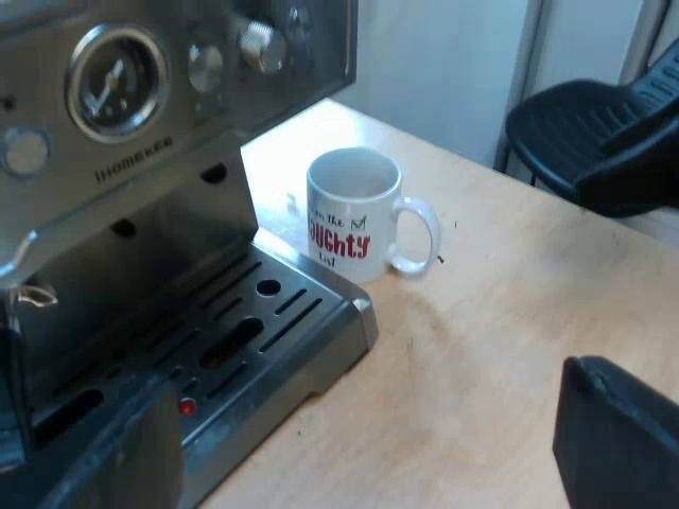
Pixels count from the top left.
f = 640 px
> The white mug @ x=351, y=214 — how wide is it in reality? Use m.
0.108 meters
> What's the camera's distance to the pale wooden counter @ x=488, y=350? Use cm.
52.5 centimeters
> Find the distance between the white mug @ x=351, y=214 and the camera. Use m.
0.517 meters
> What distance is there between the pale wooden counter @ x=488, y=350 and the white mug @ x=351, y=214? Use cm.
15.7 centimeters
